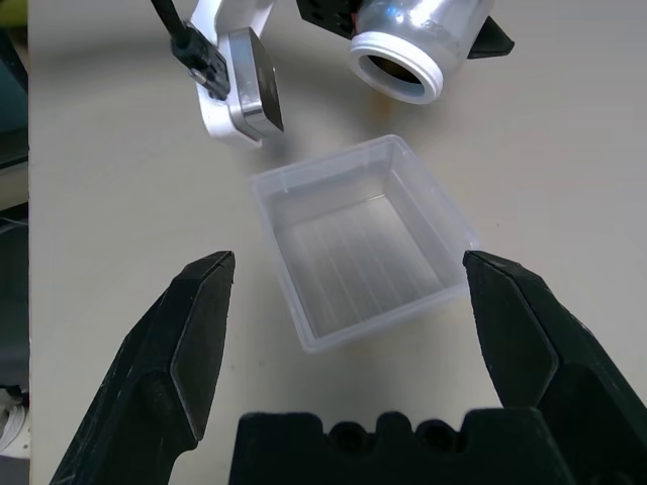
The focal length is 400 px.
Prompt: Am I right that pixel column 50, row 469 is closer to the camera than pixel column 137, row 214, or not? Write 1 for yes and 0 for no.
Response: 1

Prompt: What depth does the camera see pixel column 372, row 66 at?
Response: About 20.5 cm from the camera.

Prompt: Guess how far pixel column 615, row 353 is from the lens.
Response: 19.7 cm.

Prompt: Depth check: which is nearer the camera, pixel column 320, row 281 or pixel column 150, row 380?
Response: It's pixel column 150, row 380.

